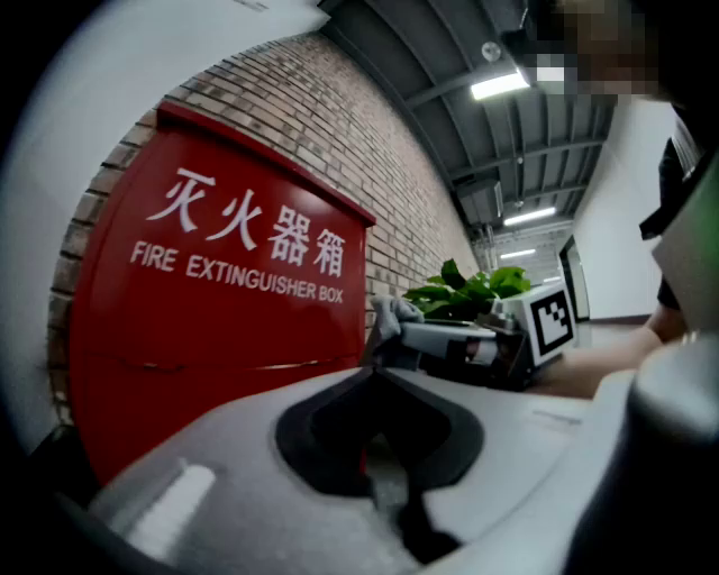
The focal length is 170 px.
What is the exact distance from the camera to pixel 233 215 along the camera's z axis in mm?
135

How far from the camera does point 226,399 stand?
11.1 cm

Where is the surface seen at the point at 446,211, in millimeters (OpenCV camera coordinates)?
(1094, -1021, 2060)

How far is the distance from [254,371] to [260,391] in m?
0.02

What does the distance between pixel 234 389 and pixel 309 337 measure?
9.6 centimetres

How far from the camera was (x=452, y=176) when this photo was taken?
2.36 meters

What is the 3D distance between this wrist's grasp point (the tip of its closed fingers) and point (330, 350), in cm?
11.9

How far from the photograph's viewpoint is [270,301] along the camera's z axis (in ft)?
0.52

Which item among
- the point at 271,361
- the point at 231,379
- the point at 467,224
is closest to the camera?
the point at 231,379

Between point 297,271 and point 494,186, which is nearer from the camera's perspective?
point 297,271

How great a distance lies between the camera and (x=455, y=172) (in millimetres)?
2292

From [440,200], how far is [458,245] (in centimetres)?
82.3

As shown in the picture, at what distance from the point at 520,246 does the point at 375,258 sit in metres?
4.45

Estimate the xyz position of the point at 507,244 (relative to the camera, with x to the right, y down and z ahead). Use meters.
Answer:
(3.371, -1.019, 3.291)

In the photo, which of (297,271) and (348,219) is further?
(348,219)

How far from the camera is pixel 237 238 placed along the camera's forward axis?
13.8cm

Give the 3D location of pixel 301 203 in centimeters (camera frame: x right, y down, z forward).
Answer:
(-8.3, -10.8, 19.9)

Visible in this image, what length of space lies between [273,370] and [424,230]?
1252 mm

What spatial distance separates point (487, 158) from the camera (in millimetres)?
1921

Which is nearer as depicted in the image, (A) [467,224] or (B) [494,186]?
(B) [494,186]

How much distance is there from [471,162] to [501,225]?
182.0cm

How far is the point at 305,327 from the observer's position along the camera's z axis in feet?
0.61

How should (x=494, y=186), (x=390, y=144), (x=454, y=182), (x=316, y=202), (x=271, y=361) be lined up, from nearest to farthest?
(x=271, y=361) → (x=316, y=202) → (x=390, y=144) → (x=494, y=186) → (x=454, y=182)

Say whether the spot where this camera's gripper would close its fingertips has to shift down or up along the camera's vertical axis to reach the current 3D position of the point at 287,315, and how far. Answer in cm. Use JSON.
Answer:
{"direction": "up", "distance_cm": 2.3}

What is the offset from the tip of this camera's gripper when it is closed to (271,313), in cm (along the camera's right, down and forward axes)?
(-10.4, -2.6, 4.9)

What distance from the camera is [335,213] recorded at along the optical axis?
0.24 m

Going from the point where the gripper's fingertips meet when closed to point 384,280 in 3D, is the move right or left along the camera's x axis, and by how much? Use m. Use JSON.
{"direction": "right", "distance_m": 0.071}
